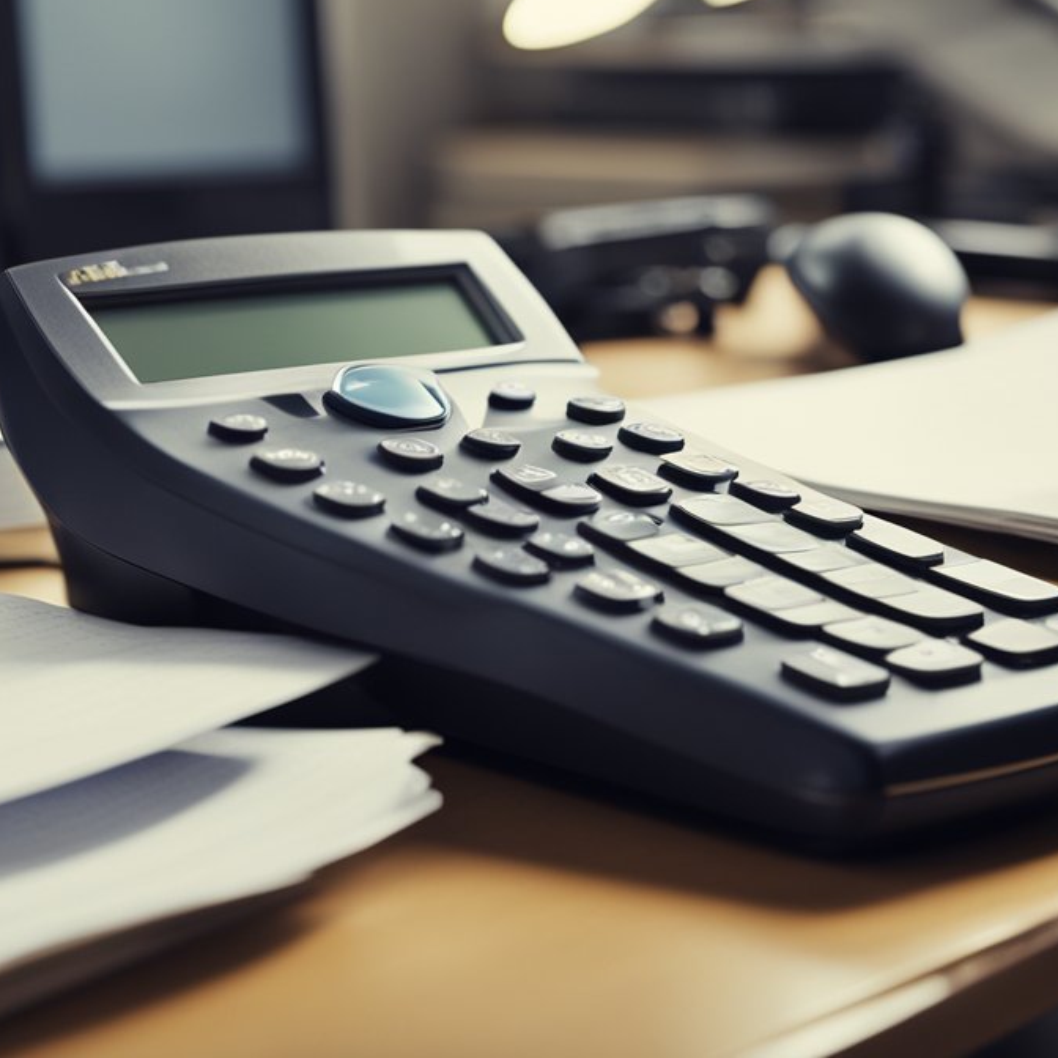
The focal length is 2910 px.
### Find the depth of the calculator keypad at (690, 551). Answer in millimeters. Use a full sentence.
Seen from the camera, the calculator keypad at (690, 551) lies at a depth of 470 mm.

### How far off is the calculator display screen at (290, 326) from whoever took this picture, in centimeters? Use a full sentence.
From where the picture was taken, the calculator display screen at (290, 326) is about 53.2 cm away.

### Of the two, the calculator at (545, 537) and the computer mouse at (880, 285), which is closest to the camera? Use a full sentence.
Between the calculator at (545, 537) and the computer mouse at (880, 285), the one more in the foreground is the calculator.

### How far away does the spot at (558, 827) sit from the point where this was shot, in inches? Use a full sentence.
The z-distance from the camera to the spot at (558, 827) is 17.7 in.

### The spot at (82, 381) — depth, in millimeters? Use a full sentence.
The distance from the camera to the spot at (82, 381) is 496 mm.

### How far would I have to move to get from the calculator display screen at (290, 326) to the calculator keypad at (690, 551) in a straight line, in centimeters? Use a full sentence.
The calculator display screen at (290, 326) and the calculator keypad at (690, 551) are 9.7 cm apart.

